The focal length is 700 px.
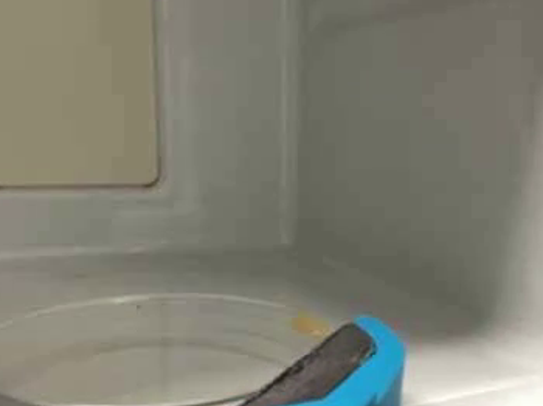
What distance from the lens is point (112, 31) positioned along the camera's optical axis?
1.233 feet

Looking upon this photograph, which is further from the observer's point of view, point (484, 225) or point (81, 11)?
point (81, 11)

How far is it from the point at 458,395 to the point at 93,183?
25.2cm

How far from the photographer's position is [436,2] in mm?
289

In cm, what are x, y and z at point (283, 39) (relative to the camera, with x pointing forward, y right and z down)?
(40.7, 0.7, -9.2)

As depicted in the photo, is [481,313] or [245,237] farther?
[245,237]

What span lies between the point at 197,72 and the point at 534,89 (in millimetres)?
209

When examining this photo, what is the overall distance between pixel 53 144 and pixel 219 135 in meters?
0.09

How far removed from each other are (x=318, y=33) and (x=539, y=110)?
182 mm

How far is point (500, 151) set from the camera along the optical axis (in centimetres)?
25.0

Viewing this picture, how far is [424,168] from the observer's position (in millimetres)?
299

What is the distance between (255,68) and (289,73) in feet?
0.06

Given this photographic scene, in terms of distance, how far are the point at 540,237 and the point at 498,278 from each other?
27mm

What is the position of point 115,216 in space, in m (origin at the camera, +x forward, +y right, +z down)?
(0.393, -0.084, 0.008)

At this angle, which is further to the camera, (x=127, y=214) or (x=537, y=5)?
(x=127, y=214)

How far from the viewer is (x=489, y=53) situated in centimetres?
25.6

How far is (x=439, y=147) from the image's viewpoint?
0.944 feet

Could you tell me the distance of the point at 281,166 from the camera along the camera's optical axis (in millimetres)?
417

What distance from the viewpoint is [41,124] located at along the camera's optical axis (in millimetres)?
372

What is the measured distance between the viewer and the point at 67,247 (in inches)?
15.17

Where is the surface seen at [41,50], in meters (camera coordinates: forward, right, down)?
(0.367, -0.111, -0.074)
